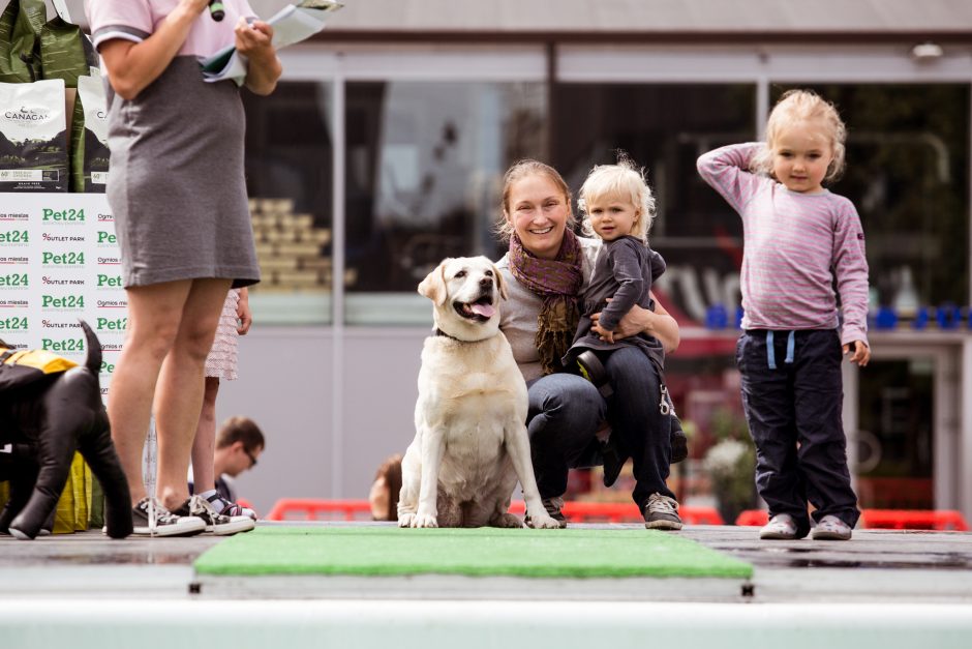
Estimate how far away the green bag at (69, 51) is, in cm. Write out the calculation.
Edge pixels: (66, 21), (66, 87)
True size: about 25.3 cm
Size in pixels = 87 - 21 = 66 px
Focal length: about 2540 px
Depth = focal length * true size / size in pixels = 2540 * 25.3 / 66 = 973.7 cm
